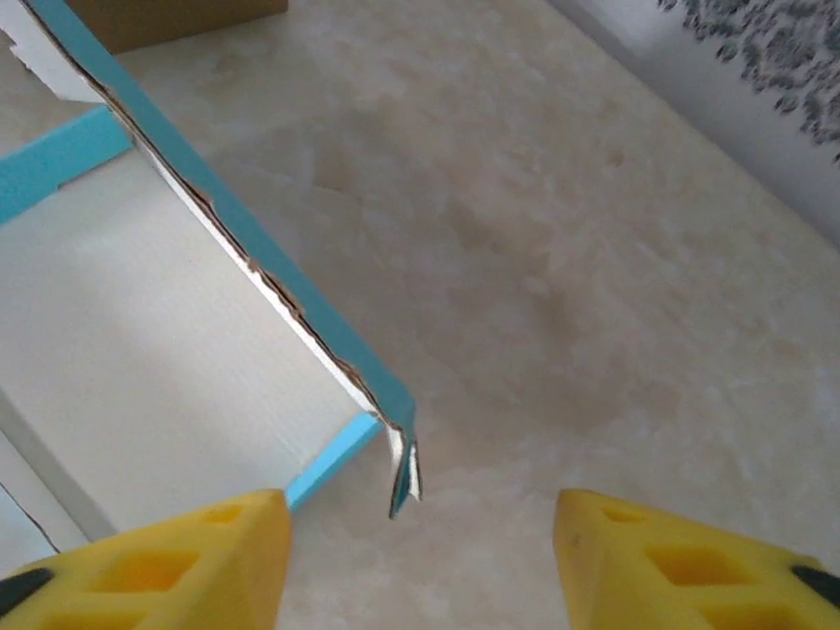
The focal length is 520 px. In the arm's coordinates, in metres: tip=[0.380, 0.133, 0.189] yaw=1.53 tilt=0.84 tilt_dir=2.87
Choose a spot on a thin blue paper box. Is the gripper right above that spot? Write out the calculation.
Thin blue paper box: at (50, 156)
Where the gripper would land: (331, 516)
Offset right in the image ≈ -0.149 m
Offset up in the image ≈ 0.164 m
Image right, in the arm's axes = (cos(yaw), sin(yaw)) = (cos(1.53), sin(1.53)) = (0.041, 0.999)
Image up, in the arm's axes = (-sin(yaw), cos(yaw)) = (-0.999, 0.041)
Move = offset right × image right + offset up × image up = -0.149 × (0.041, 0.999) + 0.164 × (-0.999, 0.041) = (-0.170, -0.142) m
New position = tip + move = (0.380, 0.133) + (-0.170, -0.142) = (0.210, -0.009) m
Length of the move = √((-0.170)² + (-0.142)²) = 0.222 m
Lined up (within 0.02 m)? 0.222 ≥ 0.02, so no
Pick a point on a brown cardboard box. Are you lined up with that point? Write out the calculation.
Brown cardboard box: at (126, 25)
Where the gripper would land: (331, 516)
Offset right in the image ≈ -0.133 m
Offset up in the image ≈ 0.259 m
Image right, in the arm's axes = (cos(yaw), sin(yaw)) = (cos(1.53), sin(1.53)) = (0.041, 0.999)
Image up, in the arm's axes = (-sin(yaw), cos(yaw)) = (-0.999, 0.041)
Move = offset right × image right + offset up × image up = -0.133 × (0.041, 0.999) + 0.259 × (-0.999, 0.041) = (-0.264, -0.122) m
New position = tip + move = (0.380, 0.133) + (-0.264, -0.122) = (0.116, 0.011) m
Length of the move = √((-0.264)² + (-0.122)²) = 0.291 m
Lined up (within 0.02 m)? 0.291 ≥ 0.02, so no
